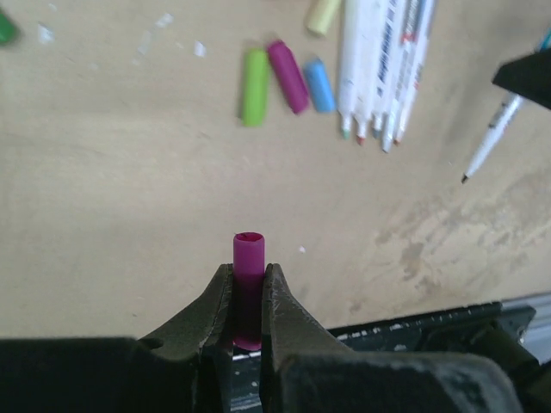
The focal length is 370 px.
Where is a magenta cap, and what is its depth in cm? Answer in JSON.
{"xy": [282, 60], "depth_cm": 20.5}
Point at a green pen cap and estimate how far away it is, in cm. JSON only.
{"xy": [256, 58], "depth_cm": 19.9}
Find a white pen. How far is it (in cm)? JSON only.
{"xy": [353, 25], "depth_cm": 21.0}
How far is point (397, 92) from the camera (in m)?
0.244
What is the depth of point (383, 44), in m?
0.221
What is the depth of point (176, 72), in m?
0.196
